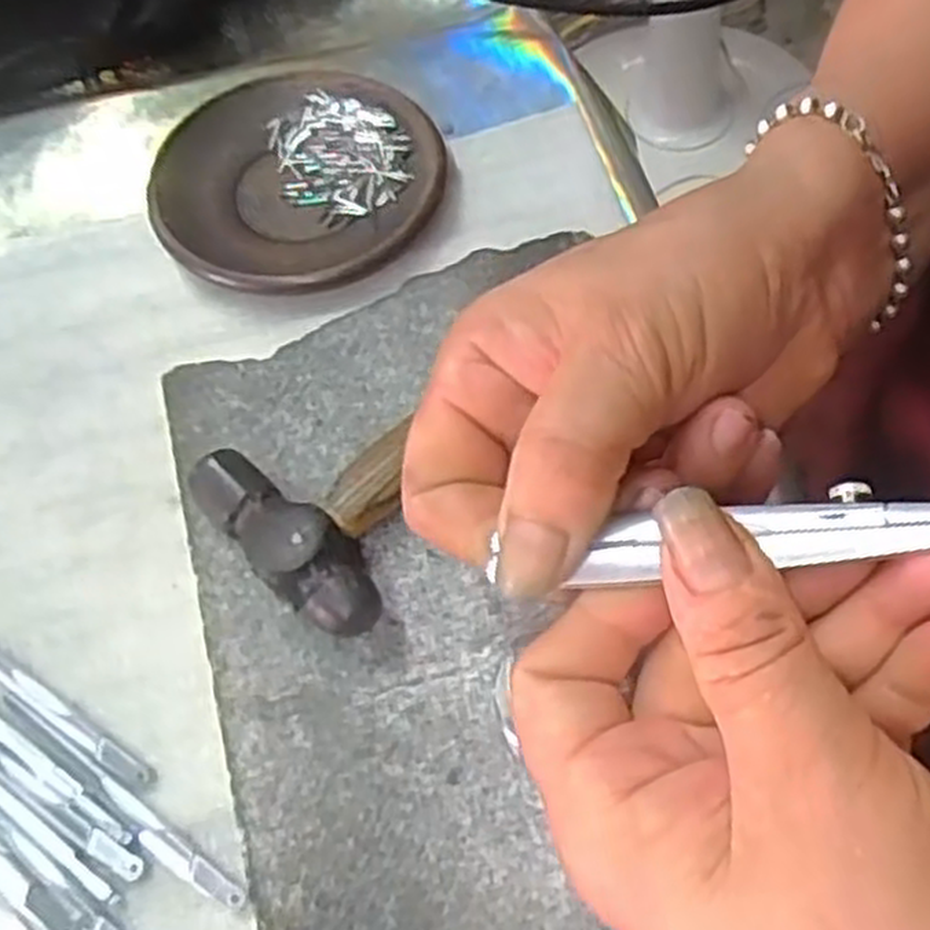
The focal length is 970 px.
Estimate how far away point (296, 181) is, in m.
0.382
